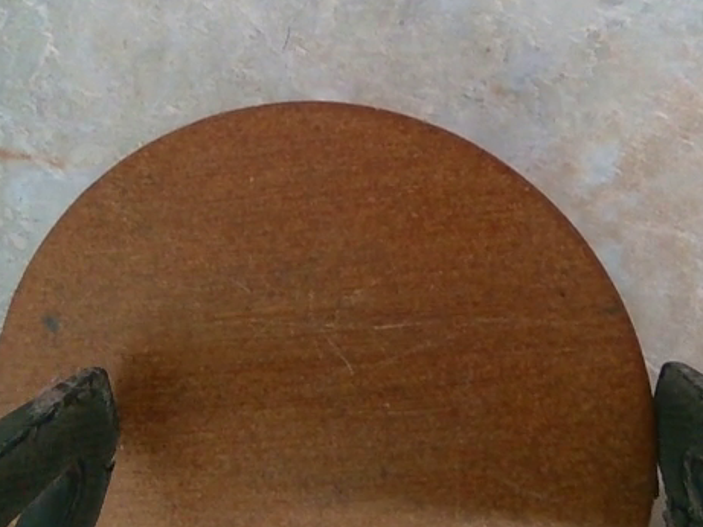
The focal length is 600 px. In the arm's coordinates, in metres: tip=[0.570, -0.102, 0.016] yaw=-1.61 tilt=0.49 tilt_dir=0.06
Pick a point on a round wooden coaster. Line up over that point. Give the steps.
Round wooden coaster: at (331, 313)
Spot straight below the gripper: (383, 398)
Offset right in the picture ≈ -0.008 m
Offset up in the picture ≈ 0.014 m
Picture right, in the arm's axes = (cos(yaw), sin(yaw)) = (cos(-1.61), sin(-1.61)) = (-0.039, -0.999)
Picture up, in the arm's axes = (-sin(yaw), cos(yaw)) = (0.999, -0.039)
Move = offset right × picture right + offset up × picture up = -0.008 × (-0.039, -0.999) + 0.014 × (0.999, -0.039) = (0.014, 0.007) m
New position = tip + move = (0.570, -0.102) + (0.014, 0.007) = (0.584, -0.095) m
Length of the move = √(0.014² + 0.007²) = 0.016 m
Lined up to begin with (within 0.02 m)? 0.016 < 0.02, so yes
